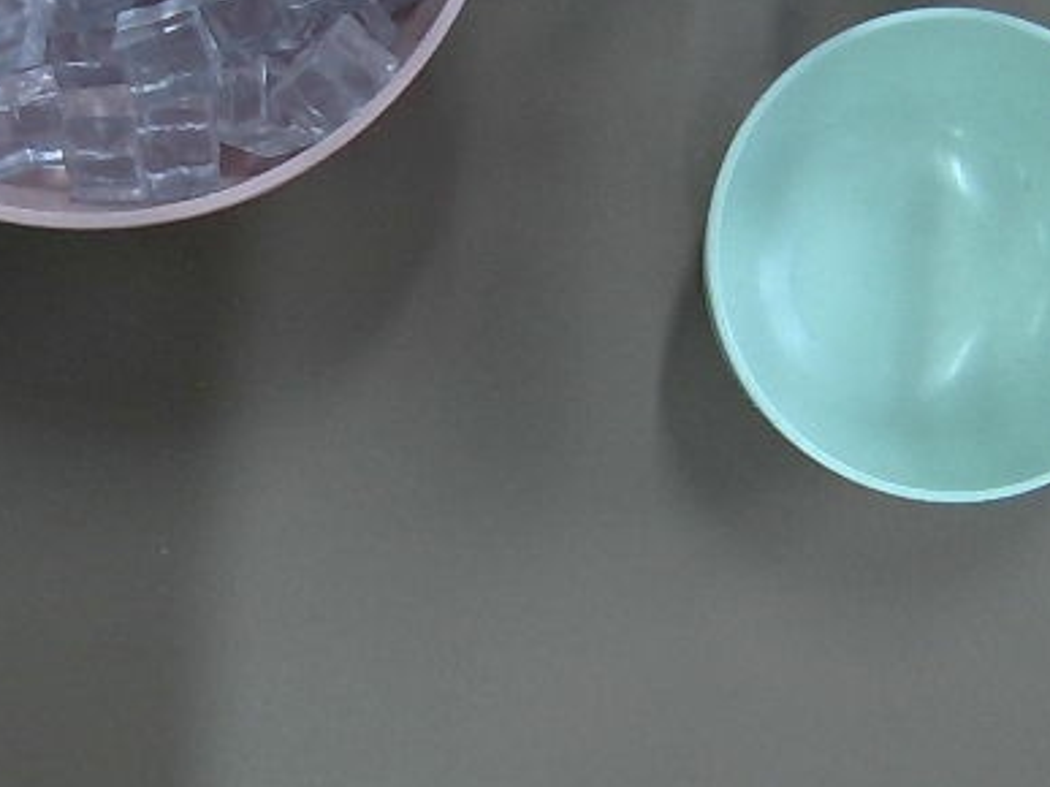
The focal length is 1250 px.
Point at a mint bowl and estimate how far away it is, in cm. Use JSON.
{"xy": [950, 234], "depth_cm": 38.5}
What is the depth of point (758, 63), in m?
0.392
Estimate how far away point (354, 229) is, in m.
0.386
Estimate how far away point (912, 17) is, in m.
0.338
